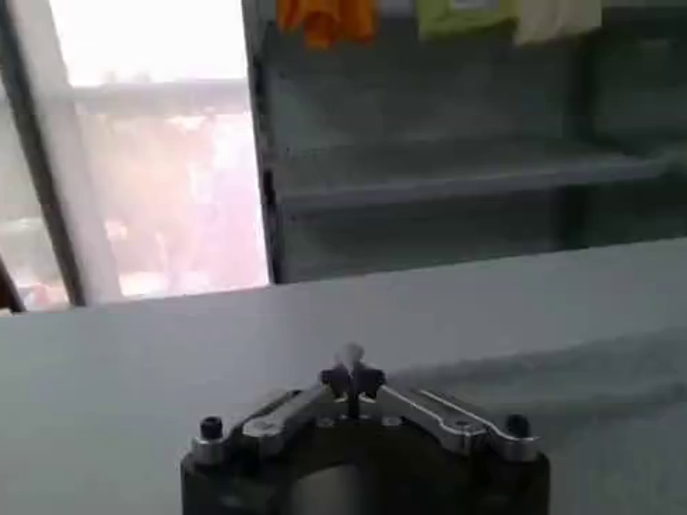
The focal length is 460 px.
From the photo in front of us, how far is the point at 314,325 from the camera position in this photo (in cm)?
37.2

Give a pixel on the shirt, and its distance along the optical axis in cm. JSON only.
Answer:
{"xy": [656, 385], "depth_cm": 29.7}

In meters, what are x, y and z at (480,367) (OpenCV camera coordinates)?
(0.093, 0.075, 0.319)

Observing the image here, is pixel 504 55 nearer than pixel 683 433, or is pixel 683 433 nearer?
pixel 683 433

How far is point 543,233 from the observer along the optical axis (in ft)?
4.995

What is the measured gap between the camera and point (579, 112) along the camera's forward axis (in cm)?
137.6

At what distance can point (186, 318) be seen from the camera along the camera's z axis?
387 millimetres

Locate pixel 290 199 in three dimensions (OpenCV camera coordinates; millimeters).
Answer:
(-111, -120, 952)

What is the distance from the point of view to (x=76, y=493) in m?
0.230

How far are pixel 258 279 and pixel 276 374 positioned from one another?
1350 millimetres

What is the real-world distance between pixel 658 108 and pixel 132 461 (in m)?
1.308

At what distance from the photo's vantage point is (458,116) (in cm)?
135.5

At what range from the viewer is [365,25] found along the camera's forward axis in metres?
0.849

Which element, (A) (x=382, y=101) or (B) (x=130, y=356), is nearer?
(B) (x=130, y=356)

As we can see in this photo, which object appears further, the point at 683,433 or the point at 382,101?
the point at 382,101

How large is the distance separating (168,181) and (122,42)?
419 mm

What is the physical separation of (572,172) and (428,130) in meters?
0.445

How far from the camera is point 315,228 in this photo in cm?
137.1
